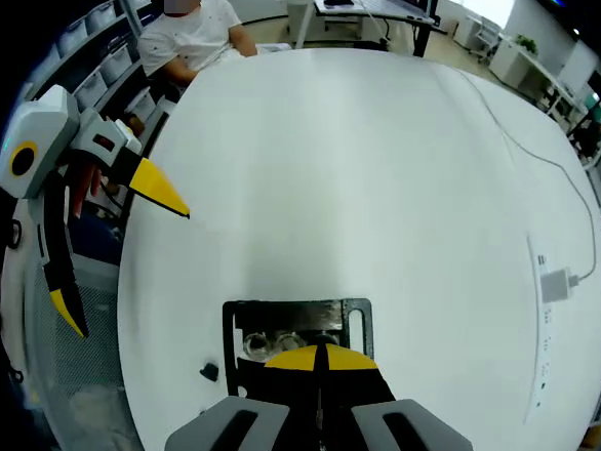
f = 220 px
The depth of pixel [414, 361] is fifteen centimetres.
Taking depth into account, the vials at [255, 345] and pixel [354, 241] are thirteen centimetres apart.
In this image, the depth of the vials at [255, 345] is roughly thirteen centimetres.
The direct distance between the vise at [357, 314] and pixel [153, 356] works out to twenty-three centimetres.
The camera's distance to the vise at [357, 314] comes out to seventeen centimetres.
